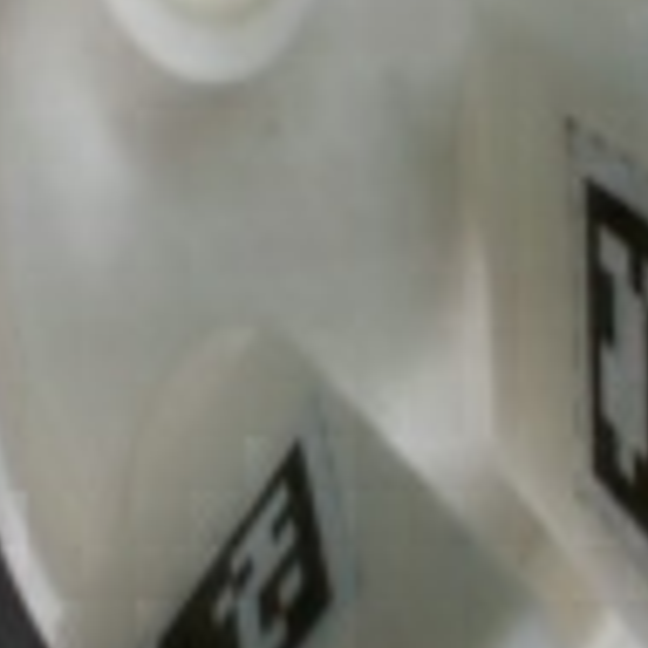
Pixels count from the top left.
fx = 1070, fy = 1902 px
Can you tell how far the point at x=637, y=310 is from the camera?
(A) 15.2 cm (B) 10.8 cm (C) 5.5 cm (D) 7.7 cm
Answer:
(B) 10.8 cm
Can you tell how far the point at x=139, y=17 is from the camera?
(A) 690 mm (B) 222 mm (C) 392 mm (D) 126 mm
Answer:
(D) 126 mm
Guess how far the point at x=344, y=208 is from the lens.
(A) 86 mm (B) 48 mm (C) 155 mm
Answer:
(C) 155 mm
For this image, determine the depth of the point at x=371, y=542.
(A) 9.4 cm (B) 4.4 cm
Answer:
(A) 9.4 cm
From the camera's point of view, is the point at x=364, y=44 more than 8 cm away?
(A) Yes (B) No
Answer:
(A) Yes
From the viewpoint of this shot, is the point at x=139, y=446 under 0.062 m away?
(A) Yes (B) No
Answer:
(B) No
